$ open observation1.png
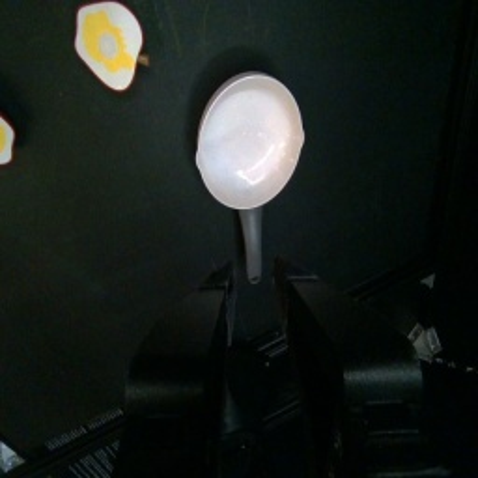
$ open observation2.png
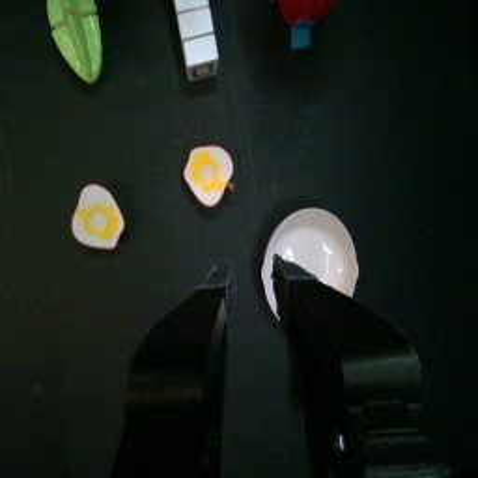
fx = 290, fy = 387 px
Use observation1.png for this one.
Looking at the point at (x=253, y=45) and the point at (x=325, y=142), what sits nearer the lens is the point at (x=253, y=45).
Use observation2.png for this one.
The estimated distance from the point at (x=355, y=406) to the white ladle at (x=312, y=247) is 31.4 centimeters.
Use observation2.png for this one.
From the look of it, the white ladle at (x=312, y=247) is 37.7 centimeters from the camera.
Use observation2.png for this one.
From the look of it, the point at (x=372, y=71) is 38.1 centimeters from the camera.
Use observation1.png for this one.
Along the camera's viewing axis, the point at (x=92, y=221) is 34.2 centimeters out.
